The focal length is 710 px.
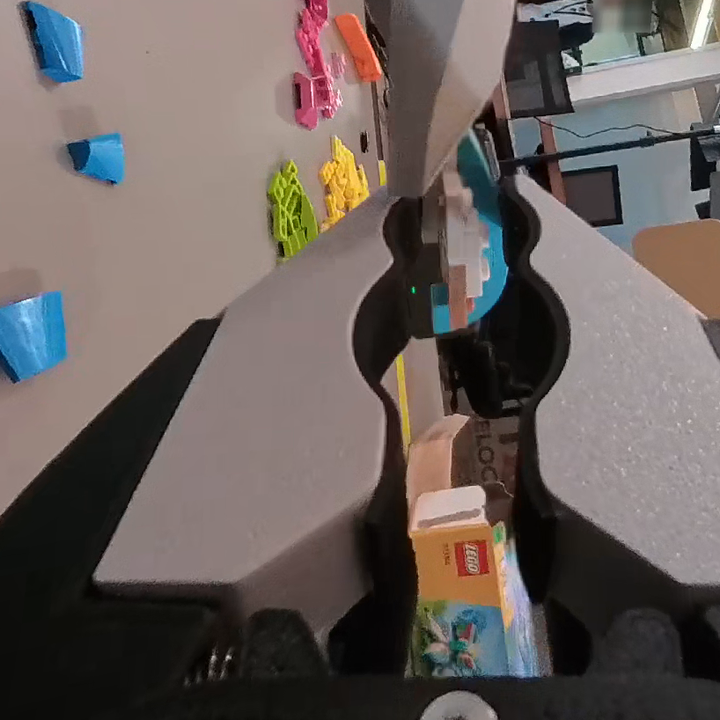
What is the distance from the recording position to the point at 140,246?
228 mm

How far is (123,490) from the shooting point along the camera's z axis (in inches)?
3.16

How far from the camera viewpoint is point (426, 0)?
3.33 inches

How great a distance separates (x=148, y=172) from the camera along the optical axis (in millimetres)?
236

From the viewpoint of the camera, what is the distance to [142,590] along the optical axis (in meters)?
0.072

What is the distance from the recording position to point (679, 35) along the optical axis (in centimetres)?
391.6

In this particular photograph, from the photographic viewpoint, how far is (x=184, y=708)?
5.9cm

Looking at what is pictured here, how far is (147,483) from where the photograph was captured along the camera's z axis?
81mm

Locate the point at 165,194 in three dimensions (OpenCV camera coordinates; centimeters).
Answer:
(-6.3, -5.9, 24.4)

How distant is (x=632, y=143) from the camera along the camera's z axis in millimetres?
1681
